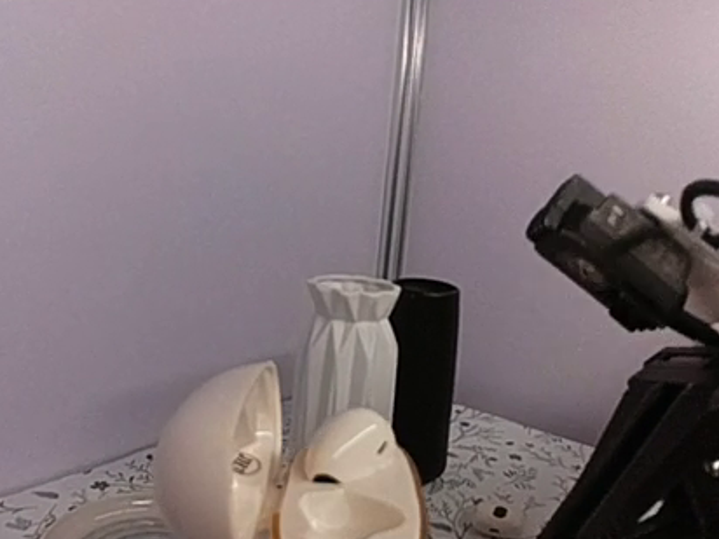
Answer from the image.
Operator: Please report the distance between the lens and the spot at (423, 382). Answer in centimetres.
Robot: 58.9 centimetres
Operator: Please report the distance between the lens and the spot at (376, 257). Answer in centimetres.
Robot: 94.7 centimetres
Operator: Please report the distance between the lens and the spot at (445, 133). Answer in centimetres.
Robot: 89.3 centimetres
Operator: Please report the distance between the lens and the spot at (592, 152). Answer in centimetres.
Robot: 75.8 centimetres
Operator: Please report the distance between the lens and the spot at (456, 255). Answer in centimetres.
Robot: 90.0 centimetres
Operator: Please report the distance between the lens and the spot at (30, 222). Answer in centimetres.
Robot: 48.2 centimetres
